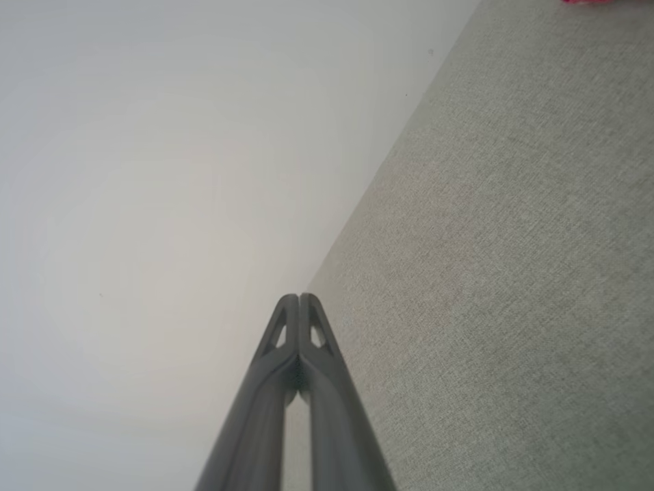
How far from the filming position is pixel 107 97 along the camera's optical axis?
1.549 ft

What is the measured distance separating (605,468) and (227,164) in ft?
1.82

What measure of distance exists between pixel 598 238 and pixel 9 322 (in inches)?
34.04

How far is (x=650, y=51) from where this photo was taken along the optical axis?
157 mm

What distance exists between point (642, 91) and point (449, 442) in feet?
0.59

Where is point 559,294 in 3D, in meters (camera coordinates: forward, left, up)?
(0.153, -0.100, -0.022)

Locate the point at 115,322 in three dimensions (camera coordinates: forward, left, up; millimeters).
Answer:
(584, 393, -142)

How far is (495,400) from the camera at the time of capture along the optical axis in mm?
158

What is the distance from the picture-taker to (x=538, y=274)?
16.4 cm

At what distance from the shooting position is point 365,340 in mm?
266

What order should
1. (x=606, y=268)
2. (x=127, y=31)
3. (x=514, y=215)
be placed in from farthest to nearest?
1. (x=127, y=31)
2. (x=514, y=215)
3. (x=606, y=268)

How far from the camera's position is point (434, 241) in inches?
9.42

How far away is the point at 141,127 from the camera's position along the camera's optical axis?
492mm

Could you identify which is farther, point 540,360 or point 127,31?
point 127,31

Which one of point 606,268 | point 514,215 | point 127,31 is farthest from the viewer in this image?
point 127,31

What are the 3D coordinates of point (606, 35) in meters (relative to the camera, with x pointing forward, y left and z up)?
(0.181, -0.139, 0.104)

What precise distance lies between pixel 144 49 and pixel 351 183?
0.38 meters

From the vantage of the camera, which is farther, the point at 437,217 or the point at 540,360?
the point at 437,217

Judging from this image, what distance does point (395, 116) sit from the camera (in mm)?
579

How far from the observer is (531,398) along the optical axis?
0.478ft

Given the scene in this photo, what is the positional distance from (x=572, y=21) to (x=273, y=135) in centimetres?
42.6

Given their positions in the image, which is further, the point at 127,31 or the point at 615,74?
the point at 127,31

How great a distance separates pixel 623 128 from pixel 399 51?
0.46 meters
